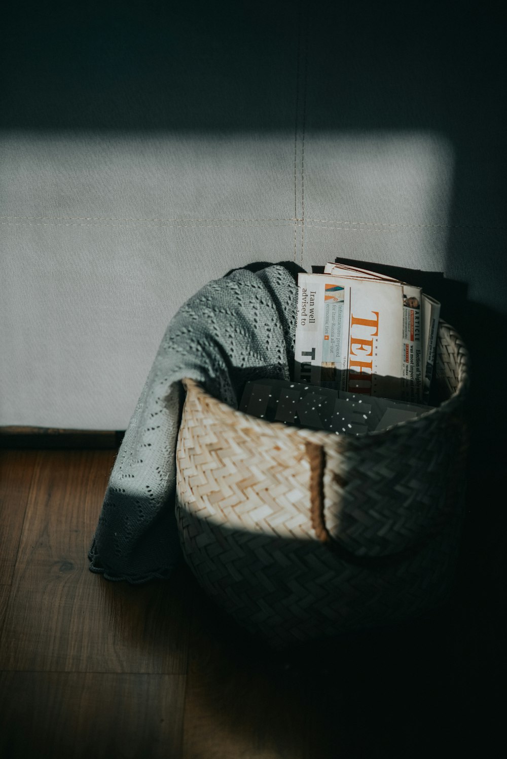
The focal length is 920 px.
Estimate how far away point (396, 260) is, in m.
1.405
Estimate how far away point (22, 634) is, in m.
1.231
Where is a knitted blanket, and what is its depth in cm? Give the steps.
Position in the image: (222, 367)
Edge pixels: (104, 576), (268, 264)
Span in pixels = √((268 - 104)² + (576 - 264)²) = 352 px
Physical span ≈ 49.1 cm
Depth = focal length × physical span / span in pixels = 920 × 49.1 / 352 = 128.3 cm
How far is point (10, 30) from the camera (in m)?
1.284
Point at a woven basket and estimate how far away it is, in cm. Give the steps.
Position in the image: (324, 512)
Edge pixels: (181, 539), (463, 485)
Span in pixels = √((463 - 181)² + (539 - 485)²) = 287 px
Physical span ≈ 35.4 cm
Depth = focal length × physical span / span in pixels = 920 × 35.4 / 287 = 113.5 cm
